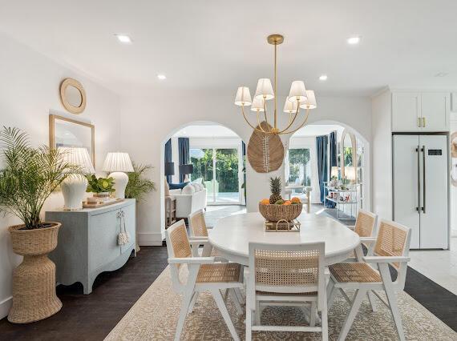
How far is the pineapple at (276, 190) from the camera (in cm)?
248.2
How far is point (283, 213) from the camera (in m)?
2.31
